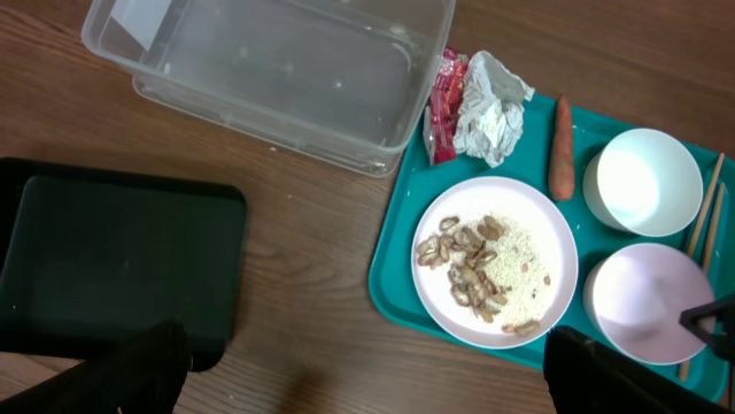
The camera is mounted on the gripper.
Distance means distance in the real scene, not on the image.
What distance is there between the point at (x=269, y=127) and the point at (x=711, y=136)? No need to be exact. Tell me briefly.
About 54 cm apart.

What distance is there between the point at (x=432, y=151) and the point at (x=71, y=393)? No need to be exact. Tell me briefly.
About 37 cm apart.

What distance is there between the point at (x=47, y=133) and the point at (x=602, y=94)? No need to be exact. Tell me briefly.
About 66 cm apart.

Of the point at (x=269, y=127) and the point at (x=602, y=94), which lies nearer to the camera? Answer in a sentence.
The point at (x=269, y=127) is closest.

